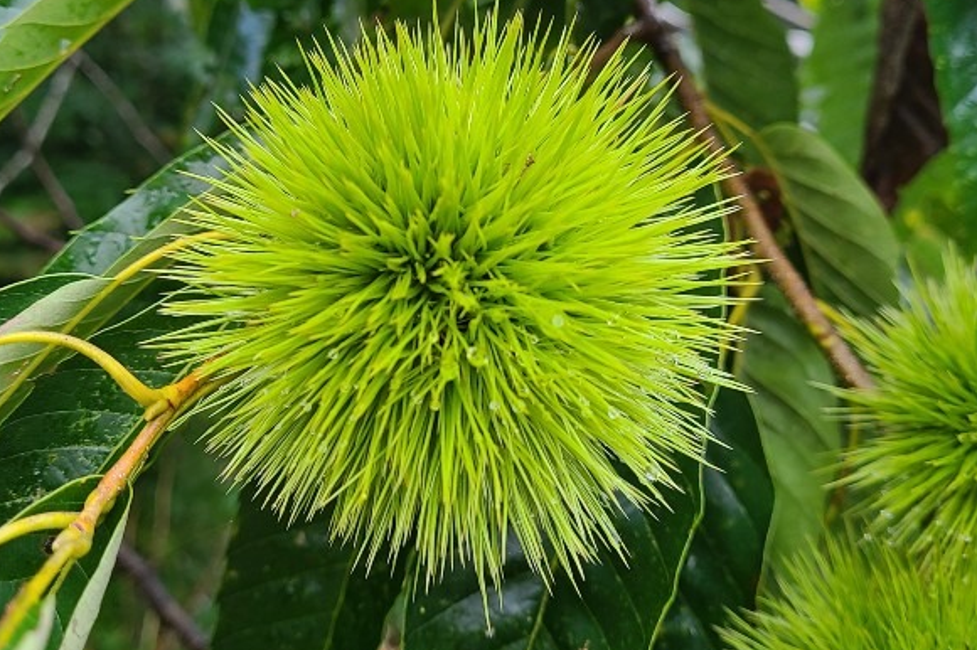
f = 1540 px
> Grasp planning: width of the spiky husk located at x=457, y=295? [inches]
The spiky husk located at x=457, y=295 is approximately 2.7 in in width.
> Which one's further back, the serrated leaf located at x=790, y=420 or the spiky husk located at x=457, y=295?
Of the pair the serrated leaf located at x=790, y=420 and the spiky husk located at x=457, y=295, the one farther out is the serrated leaf.
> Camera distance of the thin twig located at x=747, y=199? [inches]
In this image, the depth of the thin twig located at x=747, y=199 is roughly 9.6 in.
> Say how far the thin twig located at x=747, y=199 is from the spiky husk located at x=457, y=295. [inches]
Straight-line distance, the thin twig located at x=747, y=199 to the spiky husk located at x=457, y=295: 2.8 in.
